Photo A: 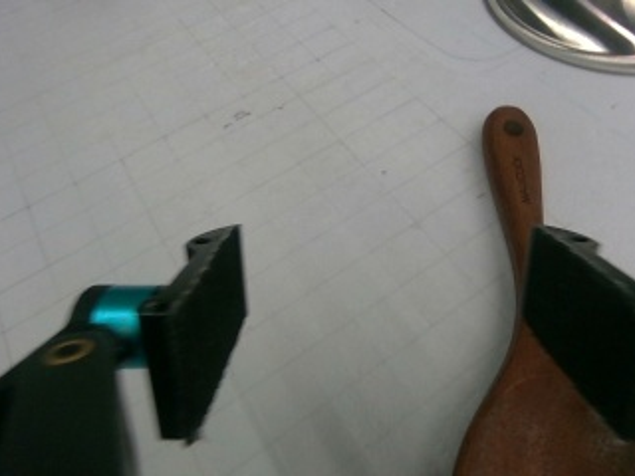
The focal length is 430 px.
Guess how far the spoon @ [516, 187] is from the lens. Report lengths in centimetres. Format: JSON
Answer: {"answer_cm": 17.2}
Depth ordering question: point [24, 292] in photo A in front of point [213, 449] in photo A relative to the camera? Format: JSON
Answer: {"answer": false}
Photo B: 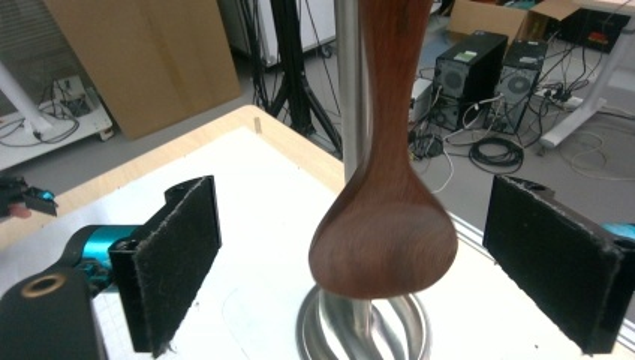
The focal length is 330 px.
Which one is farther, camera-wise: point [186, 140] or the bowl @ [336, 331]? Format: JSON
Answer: {"answer": "point [186, 140]"}
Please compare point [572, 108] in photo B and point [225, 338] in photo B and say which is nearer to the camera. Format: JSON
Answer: {"answer": "point [225, 338] in photo B"}
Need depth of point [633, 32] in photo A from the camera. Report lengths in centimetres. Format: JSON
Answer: {"answer_cm": 21.4}
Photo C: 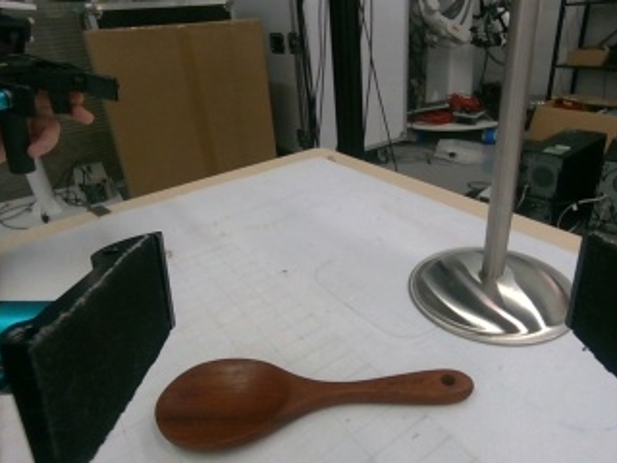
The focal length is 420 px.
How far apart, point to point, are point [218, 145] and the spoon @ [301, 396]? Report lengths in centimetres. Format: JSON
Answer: {"answer_cm": 189.4}
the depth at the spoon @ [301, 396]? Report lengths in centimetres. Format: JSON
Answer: {"answer_cm": 27.7}
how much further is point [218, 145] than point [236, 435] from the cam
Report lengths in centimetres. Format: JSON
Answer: {"answer_cm": 178.8}
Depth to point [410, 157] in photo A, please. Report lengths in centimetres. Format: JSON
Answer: {"answer_cm": 19.9}
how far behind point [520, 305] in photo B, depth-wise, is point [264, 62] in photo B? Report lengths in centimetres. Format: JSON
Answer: {"answer_cm": 170.5}
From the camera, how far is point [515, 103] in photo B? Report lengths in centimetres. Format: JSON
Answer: {"answer_cm": 144.7}
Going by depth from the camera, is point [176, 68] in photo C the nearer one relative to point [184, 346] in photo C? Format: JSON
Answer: {"answer": false}
